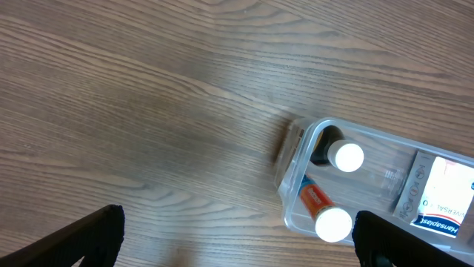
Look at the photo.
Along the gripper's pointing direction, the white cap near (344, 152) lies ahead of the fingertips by 5.3 inches.
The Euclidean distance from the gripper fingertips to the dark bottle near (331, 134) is 8.5 inches.
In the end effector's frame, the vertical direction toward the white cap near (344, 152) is down.
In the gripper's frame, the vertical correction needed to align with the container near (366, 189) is 6.8 inches down.
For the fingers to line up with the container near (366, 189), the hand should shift 8.0 inches to the right.
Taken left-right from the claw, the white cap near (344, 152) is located 4.2 inches to the right.
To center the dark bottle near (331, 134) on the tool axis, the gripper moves 4.3 inches to the right and 2.0 inches down.
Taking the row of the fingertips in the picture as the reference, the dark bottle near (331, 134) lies above it.
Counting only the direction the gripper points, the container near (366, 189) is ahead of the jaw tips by 9.0 inches.
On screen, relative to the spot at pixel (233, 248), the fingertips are higher.
